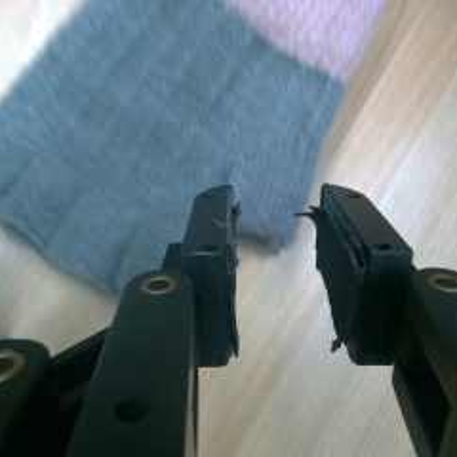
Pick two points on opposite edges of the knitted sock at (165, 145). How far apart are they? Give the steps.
True span ~ 12.1 cm
Edge pixels: (53, 262), (266, 41)
Apparent span = sqrt((266 - 53)**2 + (262 - 41)**2) = 307 px
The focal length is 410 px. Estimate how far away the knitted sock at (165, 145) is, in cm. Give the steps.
Depth = focal length * true span / apparent span = 410 * 12.1 / 307 = 16.2 cm
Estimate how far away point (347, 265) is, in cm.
8.7
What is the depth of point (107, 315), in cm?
15.0
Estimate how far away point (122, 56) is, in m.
0.16
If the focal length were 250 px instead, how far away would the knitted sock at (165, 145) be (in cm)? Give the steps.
Depth = focal length * true span / apparent span = 250 * 12.1 / 307 = 9.9 cm
